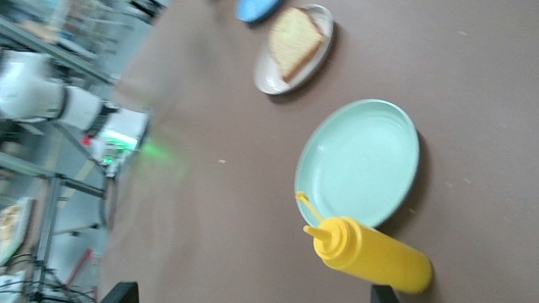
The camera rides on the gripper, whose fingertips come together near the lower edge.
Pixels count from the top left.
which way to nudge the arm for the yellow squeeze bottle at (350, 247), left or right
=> right
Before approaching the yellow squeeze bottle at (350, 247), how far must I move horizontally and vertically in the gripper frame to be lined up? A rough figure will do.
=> 0.07 m right and 0.04 m down
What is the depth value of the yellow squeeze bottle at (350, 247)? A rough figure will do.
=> 0.34 m
